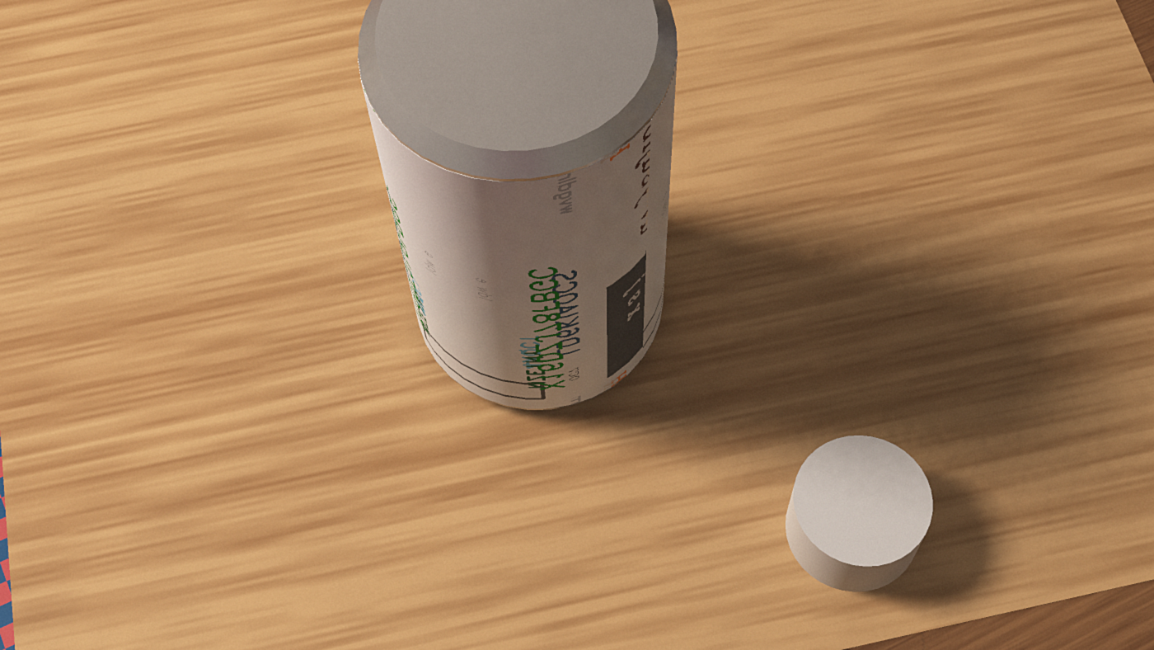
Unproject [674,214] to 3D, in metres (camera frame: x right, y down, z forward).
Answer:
(0.027, -0.031, 0.457)

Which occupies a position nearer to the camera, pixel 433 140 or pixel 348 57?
pixel 433 140

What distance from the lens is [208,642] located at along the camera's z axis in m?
0.405

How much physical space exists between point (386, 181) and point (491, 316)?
40mm

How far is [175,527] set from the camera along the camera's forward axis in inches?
16.48

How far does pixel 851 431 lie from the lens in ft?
1.399

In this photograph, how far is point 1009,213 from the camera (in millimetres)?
455

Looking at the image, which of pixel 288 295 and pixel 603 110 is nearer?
pixel 603 110

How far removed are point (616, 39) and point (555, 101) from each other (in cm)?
1.9

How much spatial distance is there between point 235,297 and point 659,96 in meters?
0.164

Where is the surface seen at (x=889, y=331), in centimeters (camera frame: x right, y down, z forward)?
(8.4, 0.2, 43.9)

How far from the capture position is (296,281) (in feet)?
1.475

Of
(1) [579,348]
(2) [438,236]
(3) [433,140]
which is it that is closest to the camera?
(3) [433,140]

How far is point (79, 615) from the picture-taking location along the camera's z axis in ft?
1.341

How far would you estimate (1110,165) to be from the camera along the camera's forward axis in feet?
1.512

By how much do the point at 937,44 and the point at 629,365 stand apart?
0.464 ft

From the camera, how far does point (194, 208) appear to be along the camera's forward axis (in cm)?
46.1
